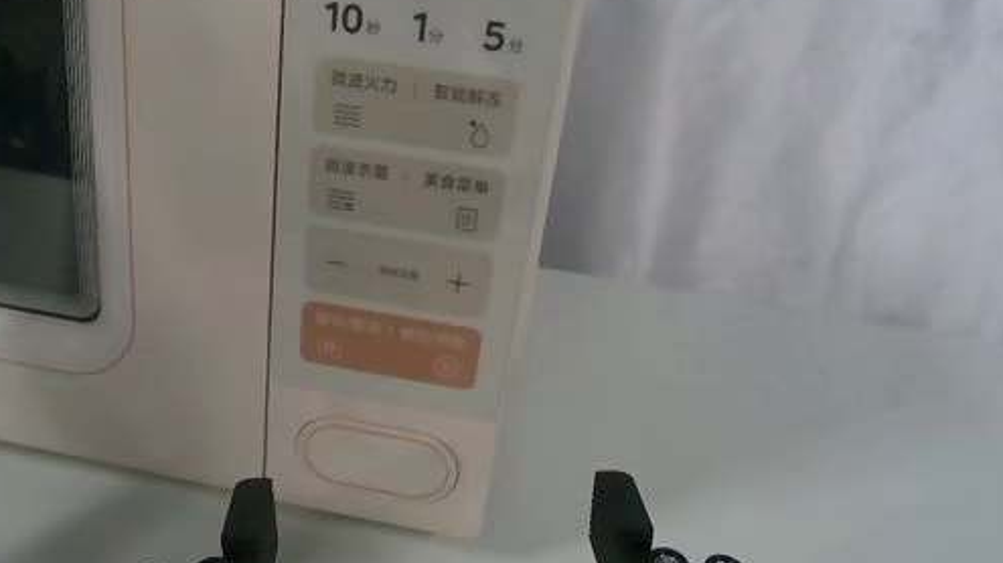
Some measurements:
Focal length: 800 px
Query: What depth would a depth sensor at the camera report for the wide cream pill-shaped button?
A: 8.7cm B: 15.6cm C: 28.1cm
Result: C
